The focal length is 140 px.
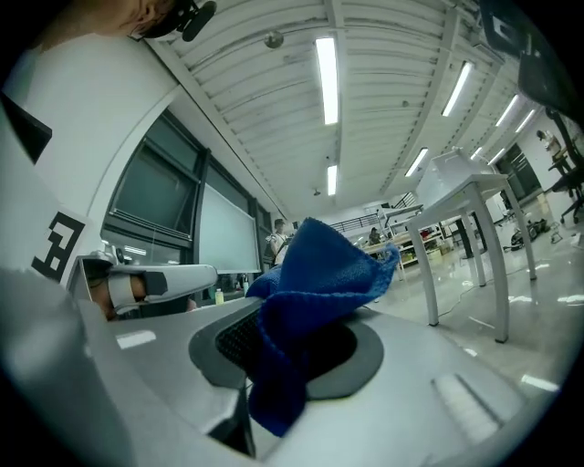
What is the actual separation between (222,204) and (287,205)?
2.493 meters

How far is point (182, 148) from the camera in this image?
1.413 metres

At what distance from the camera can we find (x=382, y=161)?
289.1 cm

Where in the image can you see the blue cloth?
(309, 311)

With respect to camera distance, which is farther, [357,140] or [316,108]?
[357,140]

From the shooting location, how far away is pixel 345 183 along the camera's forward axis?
11.918ft

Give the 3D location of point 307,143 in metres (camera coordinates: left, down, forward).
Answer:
(-0.321, -1.611, 2.289)

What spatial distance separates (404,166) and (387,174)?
22.66 inches

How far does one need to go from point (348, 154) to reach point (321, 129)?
93.2 centimetres

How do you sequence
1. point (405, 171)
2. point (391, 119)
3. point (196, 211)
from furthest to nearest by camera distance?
point (405, 171) > point (391, 119) > point (196, 211)

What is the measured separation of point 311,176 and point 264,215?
5.463 ft

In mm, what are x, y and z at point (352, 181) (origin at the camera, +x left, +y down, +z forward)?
(-1770, -1400, 3555)

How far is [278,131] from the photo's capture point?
6.504 feet

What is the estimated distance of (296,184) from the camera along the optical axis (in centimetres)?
339.4

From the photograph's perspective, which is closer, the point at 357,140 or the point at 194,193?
the point at 194,193

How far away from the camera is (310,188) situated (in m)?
3.646

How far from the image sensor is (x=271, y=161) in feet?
8.481

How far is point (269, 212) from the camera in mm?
4043
